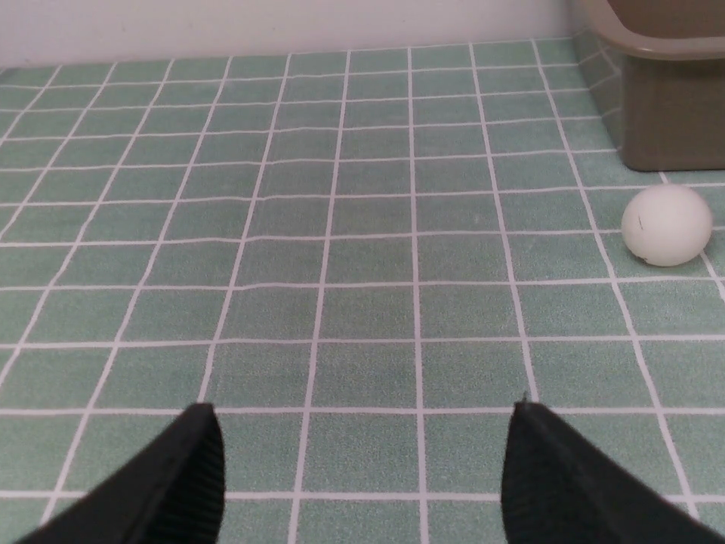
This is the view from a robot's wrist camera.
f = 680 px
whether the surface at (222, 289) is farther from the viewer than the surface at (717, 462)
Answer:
yes
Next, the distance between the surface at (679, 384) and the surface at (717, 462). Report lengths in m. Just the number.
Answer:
0.037
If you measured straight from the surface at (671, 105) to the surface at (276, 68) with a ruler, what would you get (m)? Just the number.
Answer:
0.298
